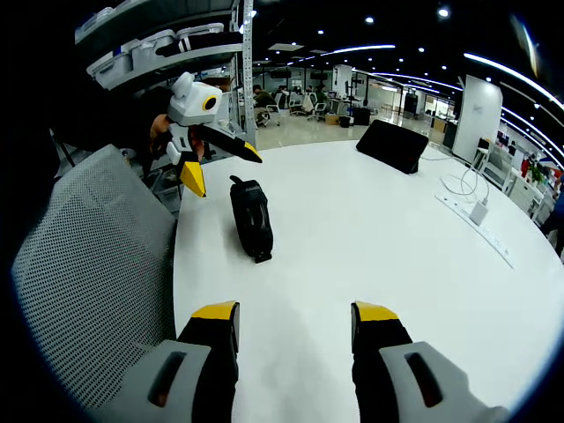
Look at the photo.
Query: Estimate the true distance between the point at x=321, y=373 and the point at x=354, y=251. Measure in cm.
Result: Around 17.0 cm, point to point.
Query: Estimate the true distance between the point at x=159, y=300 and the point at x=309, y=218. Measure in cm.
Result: Around 27.3 cm, point to point.
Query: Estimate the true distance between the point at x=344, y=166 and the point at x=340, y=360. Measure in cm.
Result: Around 46.1 cm, point to point.
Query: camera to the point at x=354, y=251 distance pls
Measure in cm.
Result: It's about 25.3 cm away.
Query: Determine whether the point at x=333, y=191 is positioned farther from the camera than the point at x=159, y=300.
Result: Yes.
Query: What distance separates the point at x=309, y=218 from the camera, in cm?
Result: Looks like 31.5 cm.
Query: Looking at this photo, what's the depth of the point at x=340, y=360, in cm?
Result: Estimated at 14.0 cm.
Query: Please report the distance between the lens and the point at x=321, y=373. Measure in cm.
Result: Its depth is about 13.1 cm.
